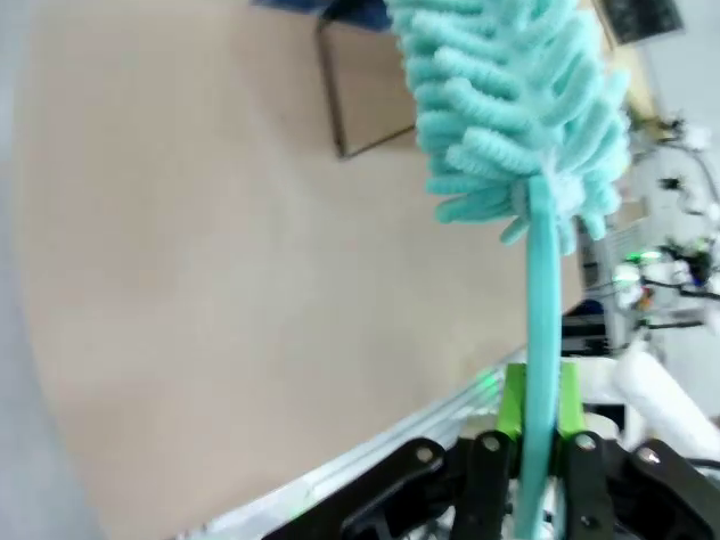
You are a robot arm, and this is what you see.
**Question:** What depth would a depth sensor at the camera report for the point at [55, 338]? Reply in plain English.
**Answer:** Its depth is about 29.0 cm.

**Question:** I need the actual distance from the point at [559, 153] to the point at [29, 203], not the on-screen one. Reply in plain English.
**Answer:** Roughly 39.4 cm.

**Question:** What's the distance between the point at [496, 145] and the point at [78, 244]? Reply in plain English.
**Answer:** I'd say 36.4 cm.

**Question:** Camera-to-point at [559, 153] range? Reply in plain English.
**Answer:** It's roughly 11.8 cm from the lens.

**Question:** From the camera, how far is the point at [496, 145]? Reply in plain English.
**Answer:** Maybe 11.5 cm.

